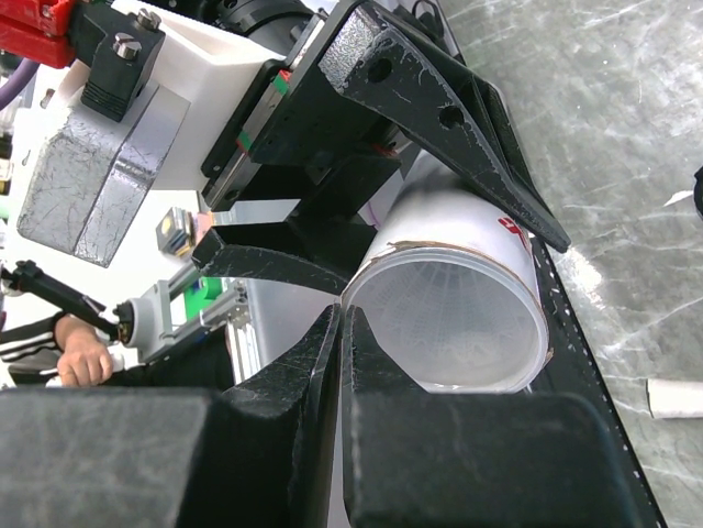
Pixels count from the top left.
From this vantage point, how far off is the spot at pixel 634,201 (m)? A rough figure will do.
It's roughly 0.38 m from the lens.
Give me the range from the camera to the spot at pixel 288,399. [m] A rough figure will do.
0.07 m or so.
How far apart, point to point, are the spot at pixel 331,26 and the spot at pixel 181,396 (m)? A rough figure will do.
The distance is about 0.12 m.
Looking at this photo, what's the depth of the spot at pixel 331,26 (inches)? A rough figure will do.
The spot at pixel 331,26 sits about 5 in away.
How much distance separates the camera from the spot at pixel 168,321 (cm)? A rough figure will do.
Estimated at 94 cm.
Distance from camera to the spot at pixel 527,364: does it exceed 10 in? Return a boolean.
False
